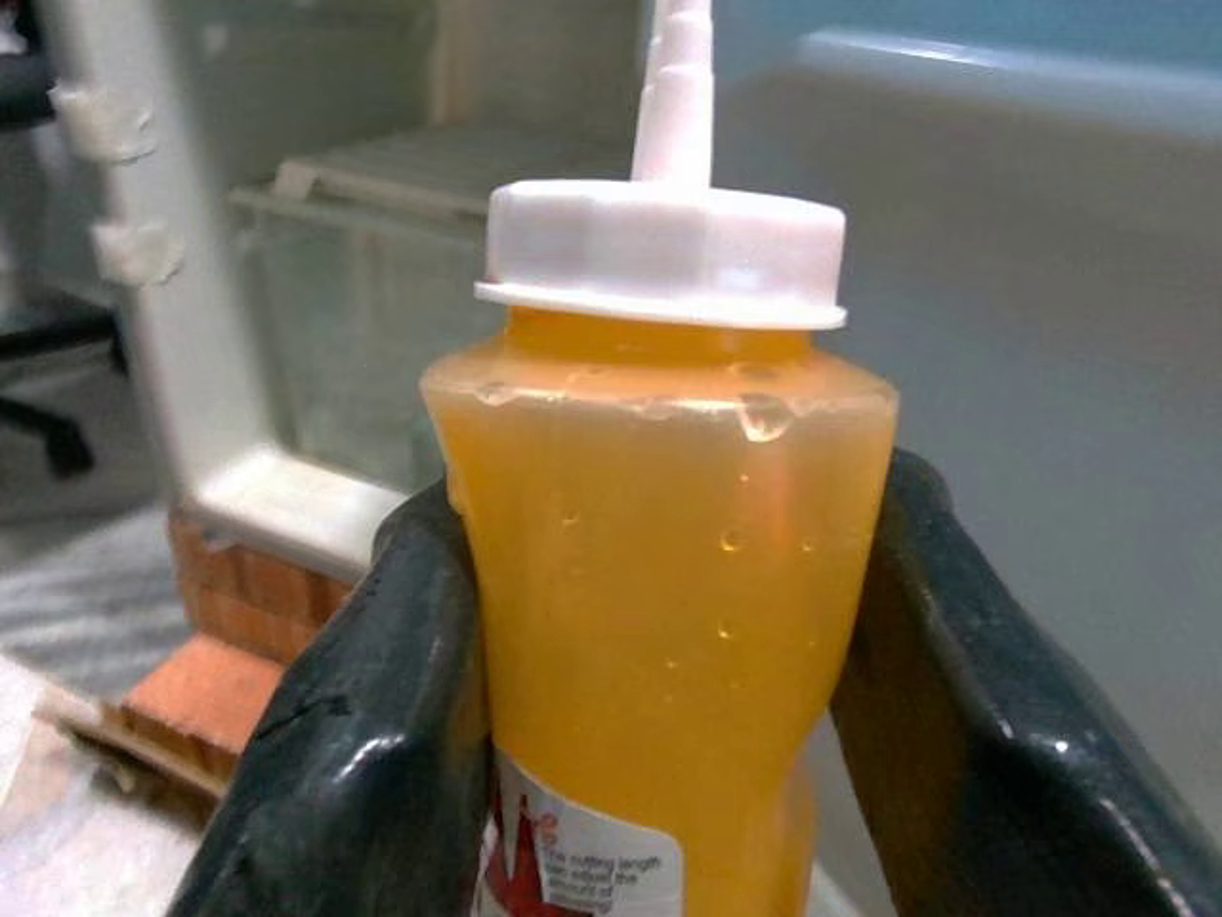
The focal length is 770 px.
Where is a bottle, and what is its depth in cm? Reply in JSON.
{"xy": [669, 467], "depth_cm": 6.0}
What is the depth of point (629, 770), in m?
0.070
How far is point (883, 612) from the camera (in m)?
0.070
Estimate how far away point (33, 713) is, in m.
0.730
